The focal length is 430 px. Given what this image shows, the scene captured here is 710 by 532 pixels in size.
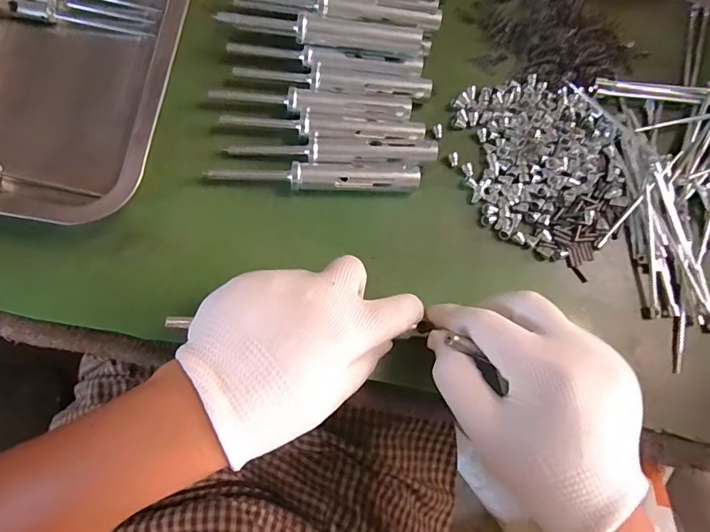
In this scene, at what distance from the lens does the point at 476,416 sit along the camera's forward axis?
0.750 ft

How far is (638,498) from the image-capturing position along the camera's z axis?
0.215 metres

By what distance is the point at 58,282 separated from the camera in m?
0.261

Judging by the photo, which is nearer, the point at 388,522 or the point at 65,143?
the point at 65,143

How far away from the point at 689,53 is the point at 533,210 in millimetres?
188

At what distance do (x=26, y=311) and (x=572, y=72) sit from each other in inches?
16.57

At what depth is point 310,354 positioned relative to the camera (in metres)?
0.200

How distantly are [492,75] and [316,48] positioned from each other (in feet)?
0.440

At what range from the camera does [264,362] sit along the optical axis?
195mm

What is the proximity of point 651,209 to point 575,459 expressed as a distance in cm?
19.8

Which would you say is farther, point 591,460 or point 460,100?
point 460,100

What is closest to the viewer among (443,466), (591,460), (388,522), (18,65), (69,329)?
(591,460)

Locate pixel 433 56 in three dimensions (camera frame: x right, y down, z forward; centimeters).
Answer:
(5.7, -16.0, 33.6)

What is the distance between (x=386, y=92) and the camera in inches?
12.44

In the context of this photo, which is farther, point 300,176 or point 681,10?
point 681,10

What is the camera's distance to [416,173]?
0.298m

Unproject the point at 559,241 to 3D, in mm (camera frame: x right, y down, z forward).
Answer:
(138, -17, 312)

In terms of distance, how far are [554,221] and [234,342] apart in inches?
9.33

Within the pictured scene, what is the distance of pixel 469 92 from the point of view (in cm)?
33.0

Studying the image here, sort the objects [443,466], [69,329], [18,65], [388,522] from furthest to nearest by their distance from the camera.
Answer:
[443,466] > [388,522] > [18,65] > [69,329]

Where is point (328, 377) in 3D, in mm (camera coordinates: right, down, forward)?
(-14, 56, 212)

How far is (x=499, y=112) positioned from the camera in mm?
329

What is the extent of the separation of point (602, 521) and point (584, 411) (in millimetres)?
51
